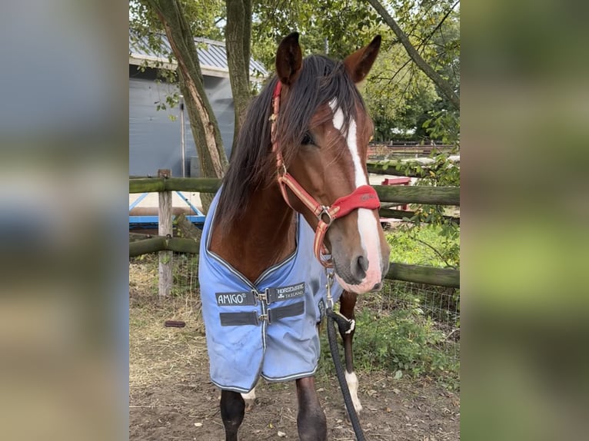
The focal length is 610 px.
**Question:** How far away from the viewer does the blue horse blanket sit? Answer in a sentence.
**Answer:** The distance between the lens and the blue horse blanket is 2.58 m.

